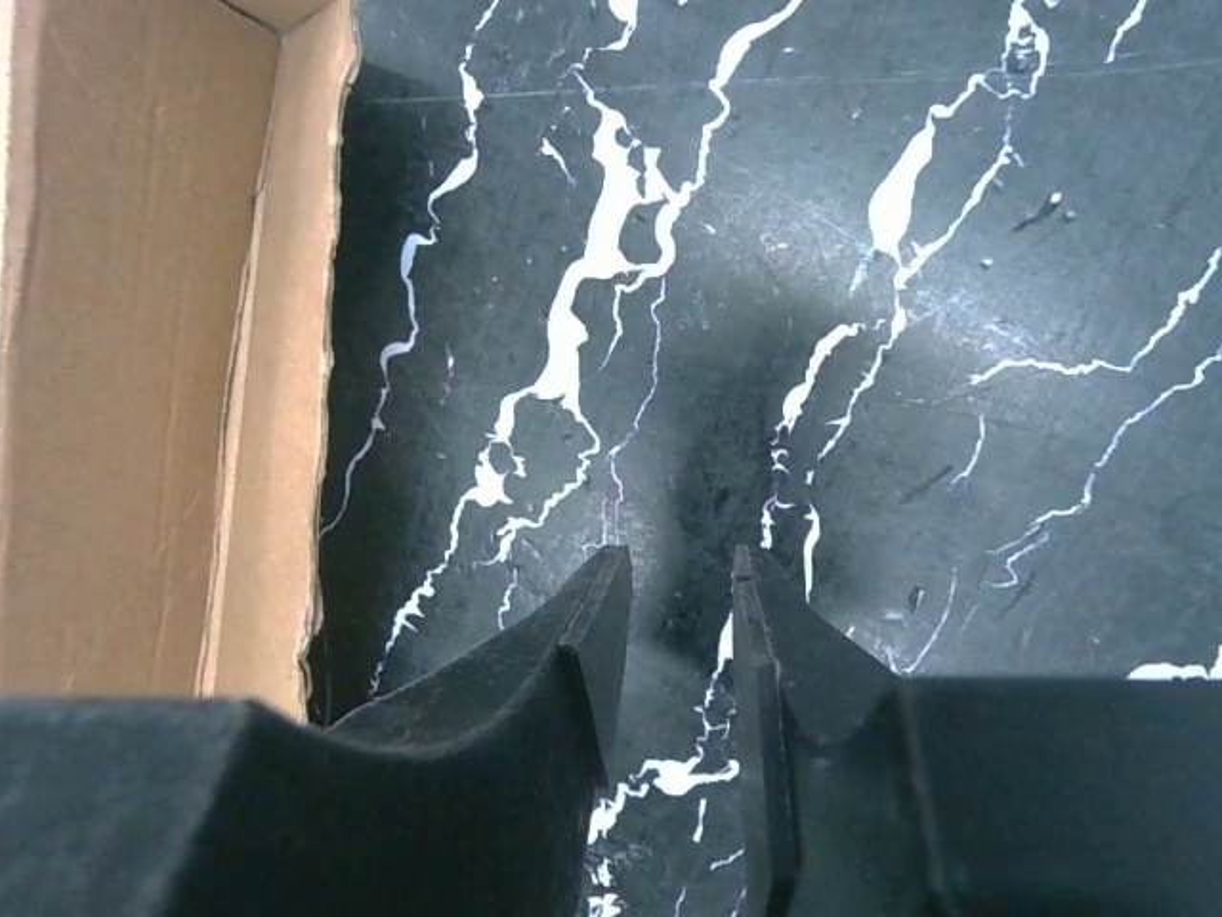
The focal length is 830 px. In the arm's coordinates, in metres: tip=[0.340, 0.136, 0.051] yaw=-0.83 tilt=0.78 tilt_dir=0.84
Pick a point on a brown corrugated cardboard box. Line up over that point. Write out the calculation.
Brown corrugated cardboard box: at (125, 125)
Going straight down, the gripper lands at: (698, 528)
Gap right in the image ≈ -0.090 m
Gap up in the image ≈ 0.077 m
Image right, in the arm's axes = (cos(yaw), sin(yaw)) = (cos(-0.83), sin(-0.83)) = (0.675, -0.738)
Image up, in the arm's axes = (-sin(yaw), cos(yaw)) = (0.738, 0.675)
Move = gap right × image right + gap up × image up = -0.090 × (0.675, -0.738) + 0.077 × (0.738, 0.675) = (-0.004, 0.118) m
Goal = tip + move = (0.340, 0.136) + (-0.004, 0.118) = (0.336, 0.254) m
Distance to move = √((-0.004)² + 0.118²) = 0.118 m
Lined up already (within 0.02 m)? 0.118 ≥ 0.02, so no
